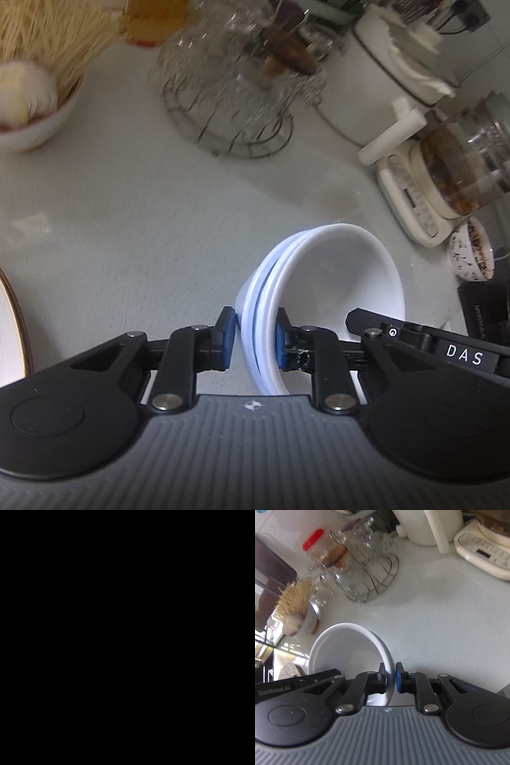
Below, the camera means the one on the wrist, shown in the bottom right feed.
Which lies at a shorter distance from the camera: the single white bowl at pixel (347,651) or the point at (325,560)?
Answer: the single white bowl at pixel (347,651)
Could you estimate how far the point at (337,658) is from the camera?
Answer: 17.5 centimeters
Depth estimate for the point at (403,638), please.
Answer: 25.8 centimeters
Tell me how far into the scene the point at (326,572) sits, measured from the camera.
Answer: 29.7 centimeters
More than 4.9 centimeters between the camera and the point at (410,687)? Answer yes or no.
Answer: yes
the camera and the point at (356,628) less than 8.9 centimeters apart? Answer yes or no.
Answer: no
